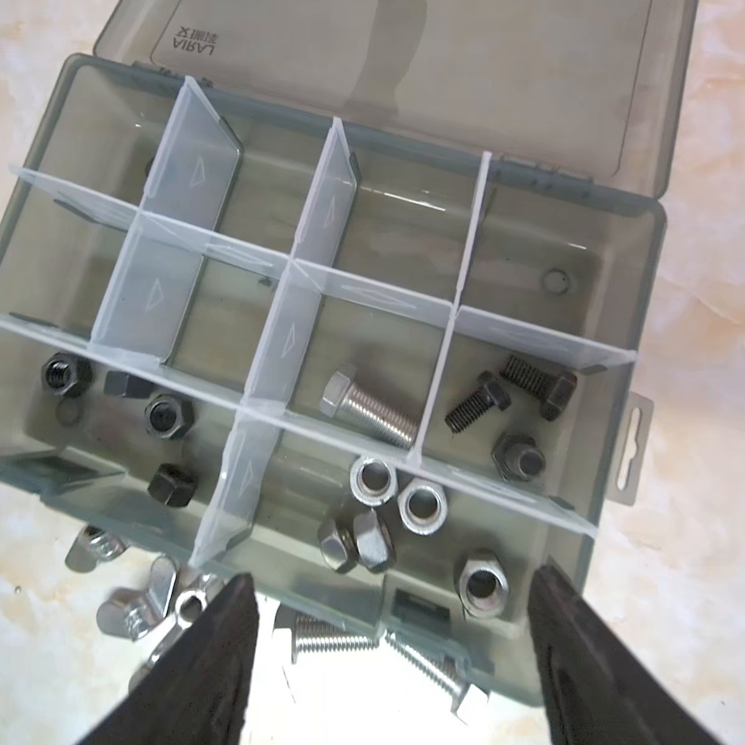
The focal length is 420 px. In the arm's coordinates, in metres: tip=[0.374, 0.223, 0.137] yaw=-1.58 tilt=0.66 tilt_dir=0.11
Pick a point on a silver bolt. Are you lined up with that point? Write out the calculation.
Silver bolt: pixel (349, 405)
Going straight down, the gripper lands at: (420, 521)
Gap right in the image ≈ -0.035 m
Gap up in the image ≈ 0.052 m
Image right, in the arm's axes = (cos(yaw), sin(yaw)) = (cos(-1.58), sin(-1.58)) = (-0.009, -1.000)
Image up, in the arm's axes = (-sin(yaw), cos(yaw)) = (1.000, -0.009)
Move = gap right × image right + gap up × image up = -0.035 × (-0.009, -1.000) + 0.052 × (1.000, -0.009) = (0.052, 0.035) m
New position = tip + move = (0.374, 0.223) + (0.052, 0.035) = (0.426, 0.258) m
Distance to move = √(0.052² + 0.035²) = 0.063 m
Lined up (within 0.02 m)? 0.063 ≥ 0.02, so no
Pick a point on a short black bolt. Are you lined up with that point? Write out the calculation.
Short black bolt: pixel (490, 397)
Going straight down, the gripper lands at: (420, 521)
Gap right in the image ≈ 0.033 m
Gap up in the image ≈ 0.056 m
Image right, in the arm's axes = (cos(yaw), sin(yaw)) = (cos(-1.58), sin(-1.58)) = (-0.009, -1.000)
Image up, in the arm's axes = (-sin(yaw), cos(yaw)) = (1.000, -0.009)
Move = gap right × image right + gap up × image up = 0.033 × (-0.009, -1.000) + 0.056 × (1.000, -0.009) = (0.056, -0.034) m
New position = tip + move = (0.374, 0.223) + (0.056, -0.034) = (0.430, 0.189) m
Distance to move = √(0.056² + (-0.034)²) = 0.066 m
Lined up (within 0.02 m)? 0.066 ≥ 0.02, so no
